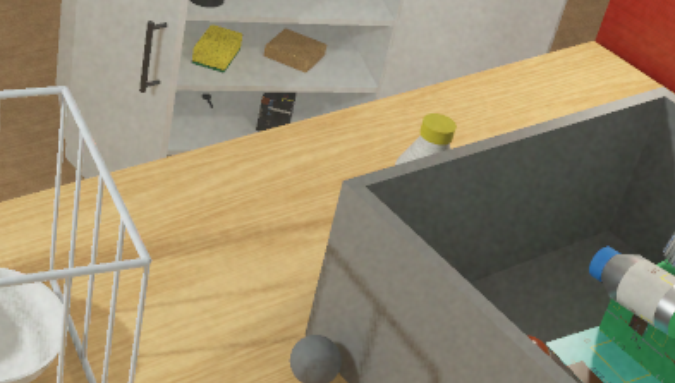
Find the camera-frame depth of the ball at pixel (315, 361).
98.0cm

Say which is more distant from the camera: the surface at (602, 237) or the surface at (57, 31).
the surface at (57, 31)

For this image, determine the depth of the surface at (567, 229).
121.2cm

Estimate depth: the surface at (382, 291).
94.9cm

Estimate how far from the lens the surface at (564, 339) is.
108.7cm

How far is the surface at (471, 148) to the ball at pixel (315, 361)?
22.5cm

